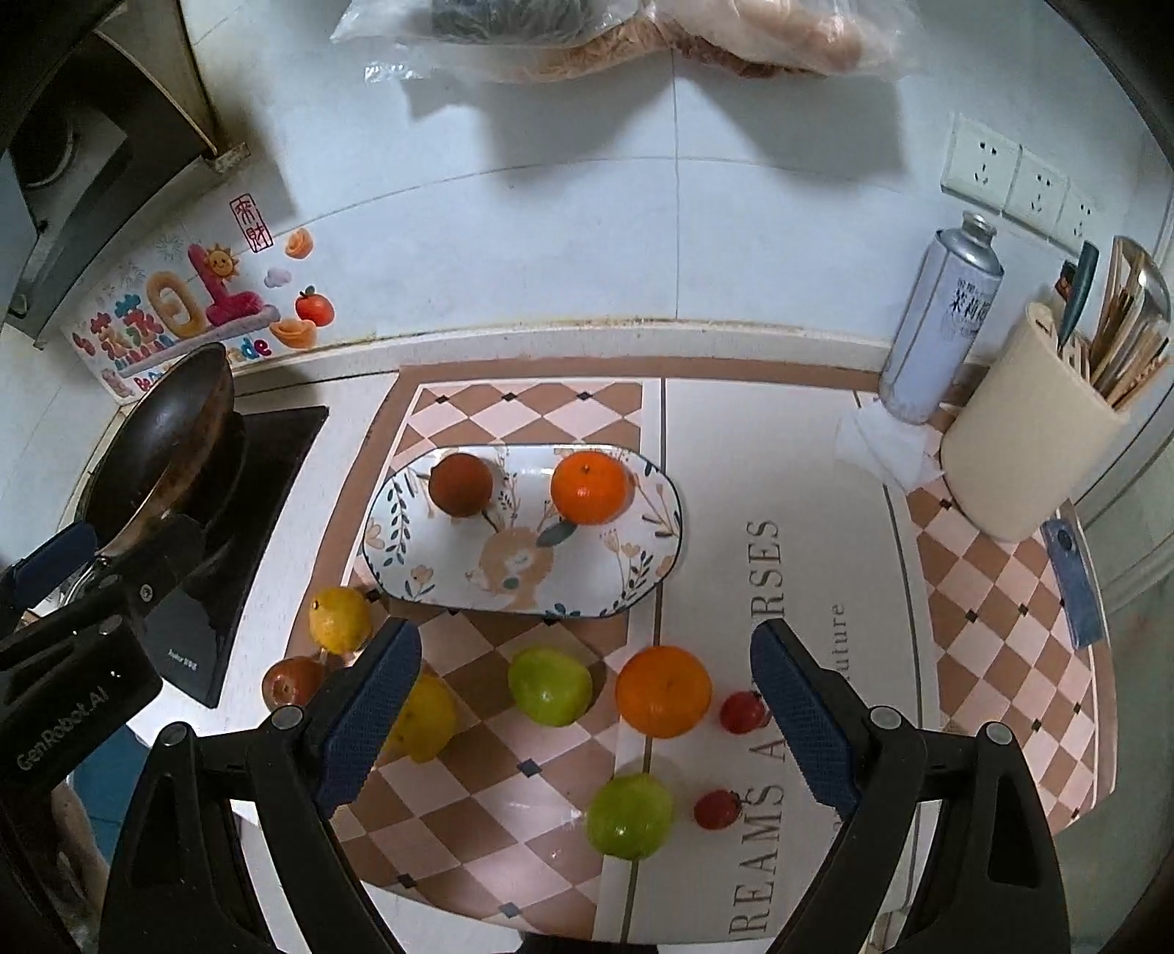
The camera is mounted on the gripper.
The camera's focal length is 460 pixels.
How wide is the bright orange at (x=591, y=486) from the gripper's point of view? Measure in inches. A rough figure will do. Answer in JSON.
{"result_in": 3}
Please compare the dark brownish orange at (x=461, y=485) and the checkered mat at (x=514, y=412) and say which is nearer to the camera. Answer in JSON.
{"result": "dark brownish orange"}
Is the oval floral plate at (x=412, y=580) nearer the camera than the yellow citrus at (x=340, y=618), or is it the reverse? Answer in JSON.
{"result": "yellow citrus"}
What's the depth of the green apple at (x=551, y=685) in this frame? Measure in inches. A rough figure will do. Answer in JSON.
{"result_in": 11}
